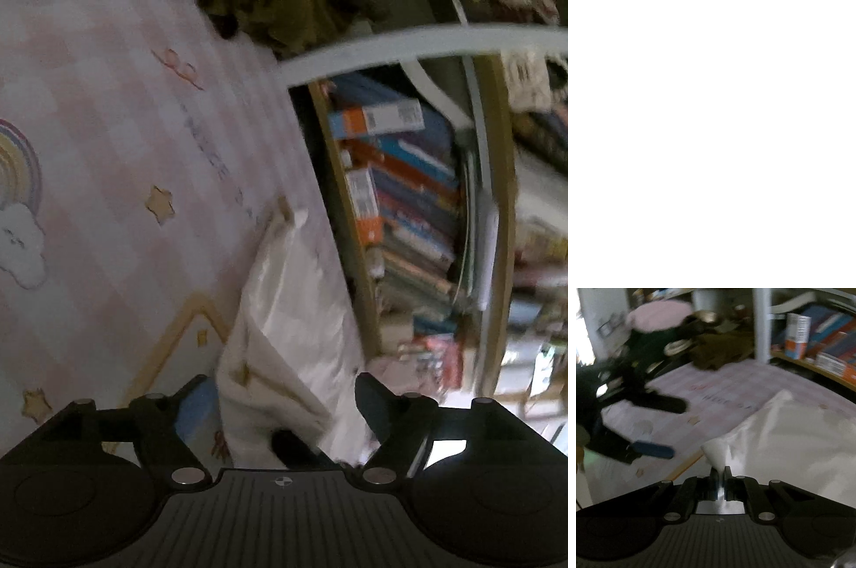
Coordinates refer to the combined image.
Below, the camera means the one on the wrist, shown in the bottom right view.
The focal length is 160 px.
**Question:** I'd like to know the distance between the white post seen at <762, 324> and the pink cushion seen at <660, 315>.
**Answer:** It's about 16.7 in.

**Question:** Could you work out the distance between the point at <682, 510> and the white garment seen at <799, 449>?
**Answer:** roughly 8.7 in

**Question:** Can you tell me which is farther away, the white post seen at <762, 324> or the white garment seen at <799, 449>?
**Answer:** The white post, by depth.

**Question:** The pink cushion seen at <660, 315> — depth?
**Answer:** About 20.8 in from the camera.

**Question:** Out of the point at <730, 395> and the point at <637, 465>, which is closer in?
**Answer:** The point at <637, 465> is closer.

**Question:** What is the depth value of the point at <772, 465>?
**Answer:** The point at <772, 465> sits about 8.5 in away.

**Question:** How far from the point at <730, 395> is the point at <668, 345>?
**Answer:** Around 14.7 in.

